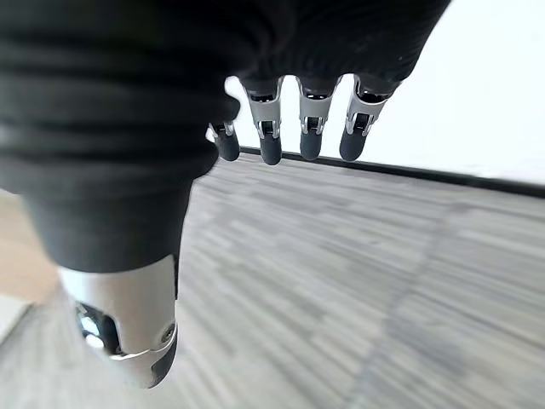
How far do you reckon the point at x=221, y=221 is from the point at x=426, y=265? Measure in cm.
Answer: That's roughly 70.9cm.
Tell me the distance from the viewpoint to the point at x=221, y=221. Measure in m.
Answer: It's roughly 1.072m from the lens.
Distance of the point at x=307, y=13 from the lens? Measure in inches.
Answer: I'd estimate 2.5in.
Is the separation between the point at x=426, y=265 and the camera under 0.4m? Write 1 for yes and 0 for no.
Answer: 0
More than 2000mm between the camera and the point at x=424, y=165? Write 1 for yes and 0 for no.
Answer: 0
